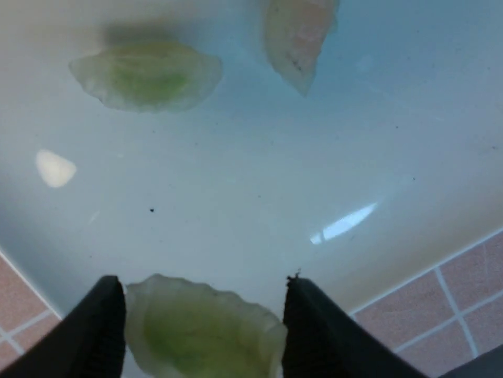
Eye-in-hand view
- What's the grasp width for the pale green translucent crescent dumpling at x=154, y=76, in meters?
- About 0.024 m across.
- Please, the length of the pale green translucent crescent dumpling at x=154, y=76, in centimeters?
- Estimated 5.4 cm.
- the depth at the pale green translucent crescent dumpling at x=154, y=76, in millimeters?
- Roughly 166 mm.
